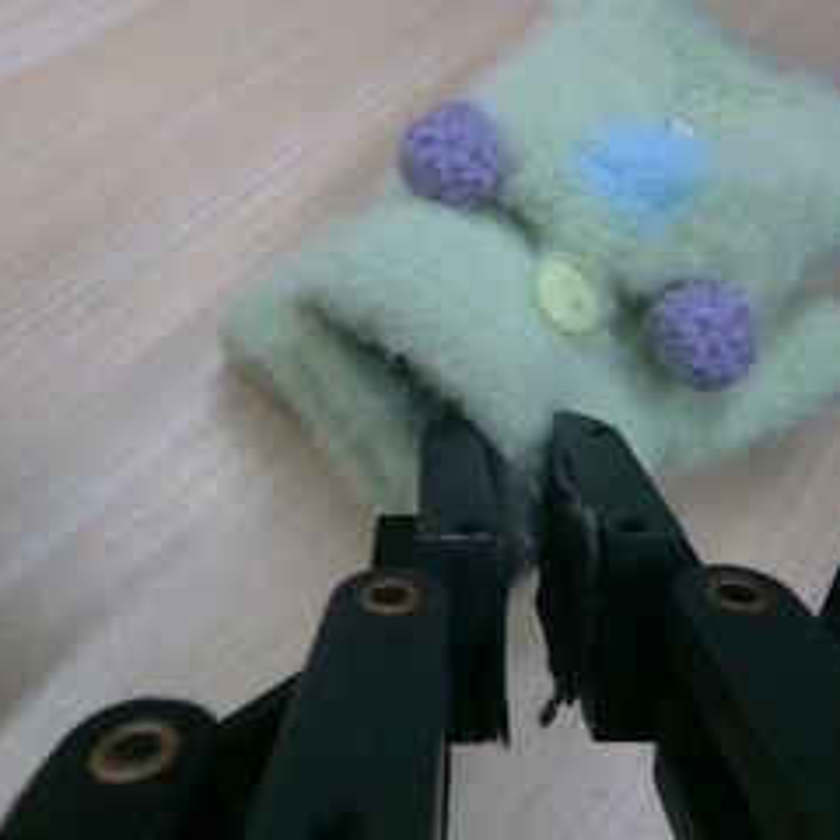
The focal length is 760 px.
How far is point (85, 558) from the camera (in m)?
0.116
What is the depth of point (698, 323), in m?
0.095
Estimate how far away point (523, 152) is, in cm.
9.9
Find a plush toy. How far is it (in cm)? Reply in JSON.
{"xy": [582, 253], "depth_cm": 10.0}
